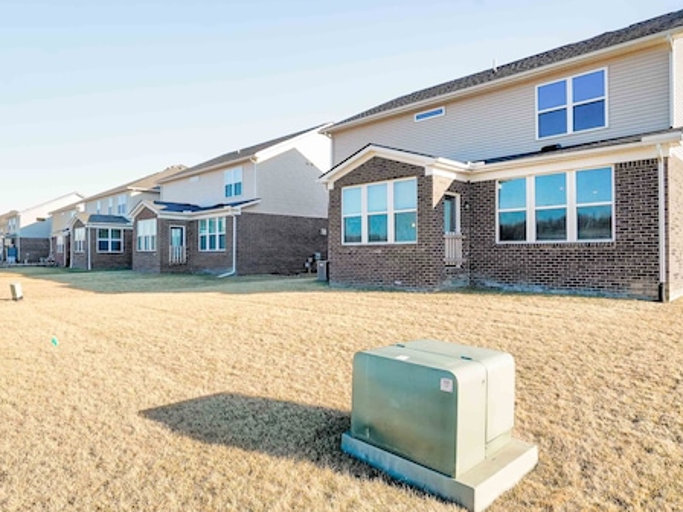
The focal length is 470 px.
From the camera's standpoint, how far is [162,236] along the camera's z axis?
86.9 feet

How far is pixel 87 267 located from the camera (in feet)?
107

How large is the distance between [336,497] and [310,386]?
214cm

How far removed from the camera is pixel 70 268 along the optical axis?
33038 millimetres

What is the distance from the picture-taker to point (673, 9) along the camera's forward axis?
14.6 m

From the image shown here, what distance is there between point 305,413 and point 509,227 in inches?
401

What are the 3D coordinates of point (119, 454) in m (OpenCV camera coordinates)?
(-1.79, 1.60, 3.65)

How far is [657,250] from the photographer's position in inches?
419

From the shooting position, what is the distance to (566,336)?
269 inches

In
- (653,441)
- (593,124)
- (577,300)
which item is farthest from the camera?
(593,124)

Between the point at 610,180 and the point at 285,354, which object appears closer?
the point at 285,354

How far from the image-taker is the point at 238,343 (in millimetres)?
6965

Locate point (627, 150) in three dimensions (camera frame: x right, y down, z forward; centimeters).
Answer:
(656, -242, 1104)

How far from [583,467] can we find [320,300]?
7.87 m

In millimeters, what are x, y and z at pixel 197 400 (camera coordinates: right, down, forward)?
(-1530, 1529, 4856)

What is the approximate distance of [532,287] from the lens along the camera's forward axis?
41.0 feet

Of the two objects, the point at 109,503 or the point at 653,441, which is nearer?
the point at 109,503

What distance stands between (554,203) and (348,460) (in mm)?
10583

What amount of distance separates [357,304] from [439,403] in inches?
285

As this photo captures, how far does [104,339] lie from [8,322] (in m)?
3.18

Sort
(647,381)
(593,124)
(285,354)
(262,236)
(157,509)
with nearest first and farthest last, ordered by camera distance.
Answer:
(157,509) < (647,381) < (285,354) < (593,124) < (262,236)

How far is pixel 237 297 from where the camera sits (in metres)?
12.1
